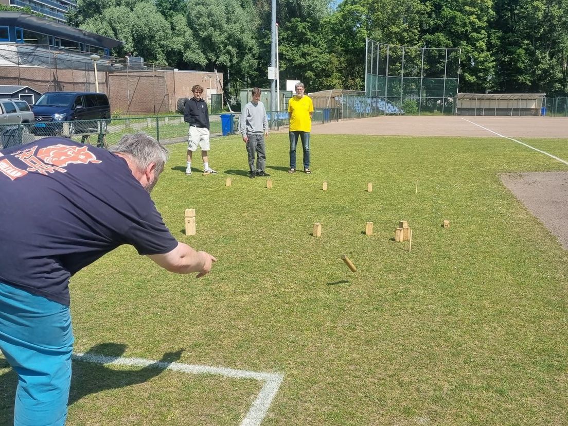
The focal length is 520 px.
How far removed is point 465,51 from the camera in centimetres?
5753

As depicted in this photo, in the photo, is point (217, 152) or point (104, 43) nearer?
point (217, 152)

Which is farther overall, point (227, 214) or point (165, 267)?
point (227, 214)

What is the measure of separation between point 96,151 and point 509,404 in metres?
2.94

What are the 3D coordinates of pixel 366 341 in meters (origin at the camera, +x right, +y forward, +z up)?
(0.66, 4.21, -1.04)

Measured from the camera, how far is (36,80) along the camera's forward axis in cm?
3756

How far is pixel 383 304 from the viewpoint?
16.2 ft

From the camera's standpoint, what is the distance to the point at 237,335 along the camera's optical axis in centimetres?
433

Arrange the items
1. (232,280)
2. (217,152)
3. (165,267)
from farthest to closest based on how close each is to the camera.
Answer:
(217,152) > (232,280) > (165,267)

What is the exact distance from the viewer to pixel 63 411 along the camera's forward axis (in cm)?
243

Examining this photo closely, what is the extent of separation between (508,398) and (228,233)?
15.5ft

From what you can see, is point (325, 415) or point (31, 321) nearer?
point (31, 321)

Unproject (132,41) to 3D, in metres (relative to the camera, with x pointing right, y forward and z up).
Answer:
(-17.62, 60.62, 19.89)

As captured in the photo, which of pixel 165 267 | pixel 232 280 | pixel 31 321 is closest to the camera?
pixel 31 321

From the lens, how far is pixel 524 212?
8750 millimetres

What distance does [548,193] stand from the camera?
10.3 m

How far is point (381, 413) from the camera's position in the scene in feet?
10.8

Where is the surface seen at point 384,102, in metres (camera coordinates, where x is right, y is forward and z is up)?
(9.39, 48.94, 10.41)

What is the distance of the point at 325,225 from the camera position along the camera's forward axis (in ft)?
25.8

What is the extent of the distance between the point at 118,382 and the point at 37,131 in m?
16.0

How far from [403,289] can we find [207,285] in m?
2.03

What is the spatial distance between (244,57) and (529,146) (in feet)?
163

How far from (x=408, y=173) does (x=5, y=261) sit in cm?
1159
